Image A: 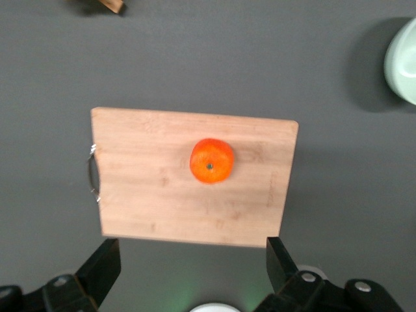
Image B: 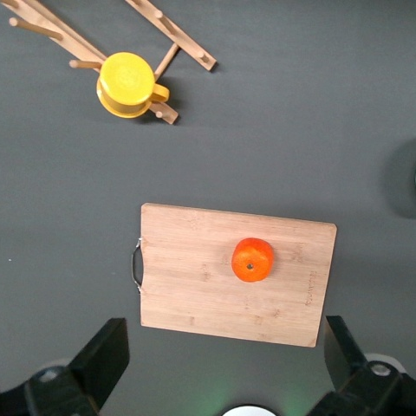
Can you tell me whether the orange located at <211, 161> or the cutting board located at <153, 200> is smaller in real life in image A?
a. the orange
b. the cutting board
a
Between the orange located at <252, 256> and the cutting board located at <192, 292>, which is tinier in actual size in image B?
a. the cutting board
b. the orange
b
